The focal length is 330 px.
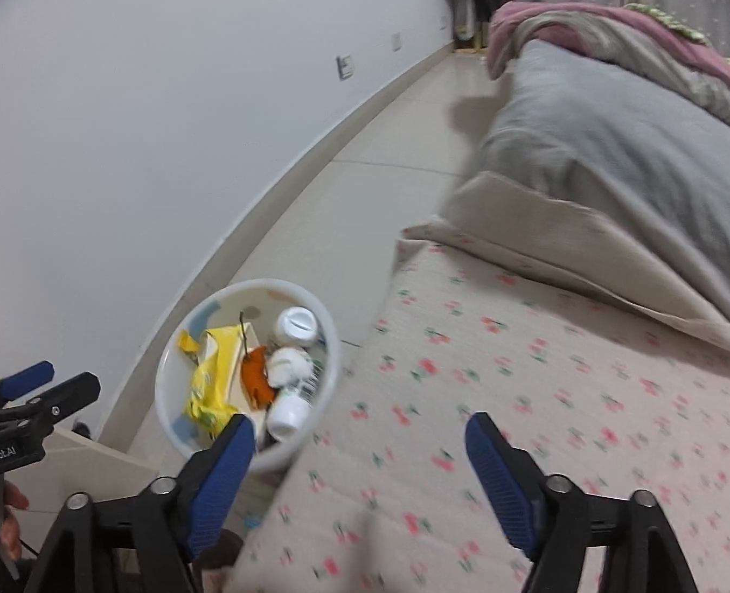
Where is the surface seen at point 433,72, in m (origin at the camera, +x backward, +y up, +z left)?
(-1.553, 1.287, -0.392)

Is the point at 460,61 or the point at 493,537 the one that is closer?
the point at 493,537

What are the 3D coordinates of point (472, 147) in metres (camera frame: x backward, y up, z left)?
(-0.974, 0.495, -0.349)

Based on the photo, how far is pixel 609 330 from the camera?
0.221 metres

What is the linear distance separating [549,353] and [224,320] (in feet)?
1.029

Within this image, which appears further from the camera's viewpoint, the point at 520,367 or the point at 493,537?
the point at 520,367

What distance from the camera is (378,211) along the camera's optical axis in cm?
83.2

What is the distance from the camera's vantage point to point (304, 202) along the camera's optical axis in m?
0.908

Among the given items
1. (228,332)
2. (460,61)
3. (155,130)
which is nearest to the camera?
(228,332)

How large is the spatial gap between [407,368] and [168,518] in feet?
0.641

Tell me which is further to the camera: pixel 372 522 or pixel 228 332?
pixel 228 332

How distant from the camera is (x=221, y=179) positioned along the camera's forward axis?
677mm

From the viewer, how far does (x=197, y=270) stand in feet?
2.238

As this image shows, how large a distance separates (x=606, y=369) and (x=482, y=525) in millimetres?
151

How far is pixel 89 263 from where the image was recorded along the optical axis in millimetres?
441

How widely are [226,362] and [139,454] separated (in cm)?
52.5

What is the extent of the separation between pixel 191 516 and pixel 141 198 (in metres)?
0.643

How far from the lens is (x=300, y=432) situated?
0.725 ft

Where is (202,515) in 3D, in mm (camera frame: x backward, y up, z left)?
(-61, -53, 40)

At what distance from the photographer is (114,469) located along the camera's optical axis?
1.342 feet

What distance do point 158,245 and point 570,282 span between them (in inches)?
26.92

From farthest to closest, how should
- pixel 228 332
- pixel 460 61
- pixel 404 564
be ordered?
1. pixel 460 61
2. pixel 228 332
3. pixel 404 564

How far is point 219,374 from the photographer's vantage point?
0.857ft
